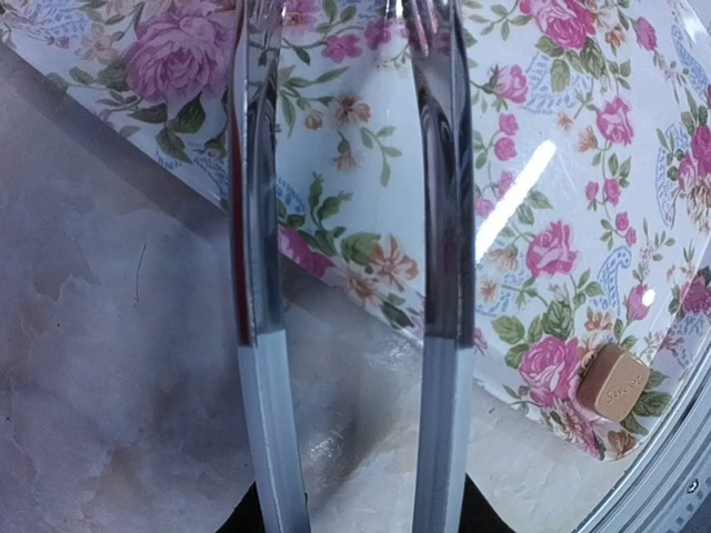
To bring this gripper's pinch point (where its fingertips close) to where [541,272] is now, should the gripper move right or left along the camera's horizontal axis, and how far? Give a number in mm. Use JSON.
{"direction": "right", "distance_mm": 55}

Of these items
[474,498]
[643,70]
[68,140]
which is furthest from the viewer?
[643,70]

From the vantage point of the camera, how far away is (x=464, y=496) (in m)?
0.066

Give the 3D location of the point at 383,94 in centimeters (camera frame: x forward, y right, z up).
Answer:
(9.6, 0.7, 4.5)

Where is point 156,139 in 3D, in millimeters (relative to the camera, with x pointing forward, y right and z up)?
(79, -46, 29)

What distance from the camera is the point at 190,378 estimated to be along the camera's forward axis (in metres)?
0.103

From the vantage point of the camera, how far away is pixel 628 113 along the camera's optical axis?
0.356 feet

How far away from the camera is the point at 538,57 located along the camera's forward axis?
0.330 ft

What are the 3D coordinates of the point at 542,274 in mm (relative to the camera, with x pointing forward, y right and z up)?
(111, 57, -2)

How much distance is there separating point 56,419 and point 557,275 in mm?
170

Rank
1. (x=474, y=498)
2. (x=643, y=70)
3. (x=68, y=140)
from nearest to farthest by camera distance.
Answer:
(x=474, y=498), (x=68, y=140), (x=643, y=70)

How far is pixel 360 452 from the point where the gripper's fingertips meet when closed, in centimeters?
2.1

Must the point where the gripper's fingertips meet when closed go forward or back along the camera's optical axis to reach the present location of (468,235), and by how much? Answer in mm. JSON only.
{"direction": "back", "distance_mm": 43}

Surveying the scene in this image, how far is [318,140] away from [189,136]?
0.033m

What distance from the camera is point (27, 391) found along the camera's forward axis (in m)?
0.094

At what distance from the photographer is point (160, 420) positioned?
10.3 cm

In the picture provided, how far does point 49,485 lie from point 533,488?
189mm

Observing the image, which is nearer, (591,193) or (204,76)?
(204,76)

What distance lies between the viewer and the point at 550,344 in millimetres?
116

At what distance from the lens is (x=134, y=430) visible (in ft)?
0.335

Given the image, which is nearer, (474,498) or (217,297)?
(474,498)

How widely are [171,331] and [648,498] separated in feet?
0.797

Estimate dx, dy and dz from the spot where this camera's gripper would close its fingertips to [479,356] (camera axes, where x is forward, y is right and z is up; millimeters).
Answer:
(13, 34, 25)

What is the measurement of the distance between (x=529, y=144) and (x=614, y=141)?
0.038 m

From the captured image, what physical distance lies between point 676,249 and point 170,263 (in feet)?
0.589

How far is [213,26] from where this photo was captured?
8.7 centimetres
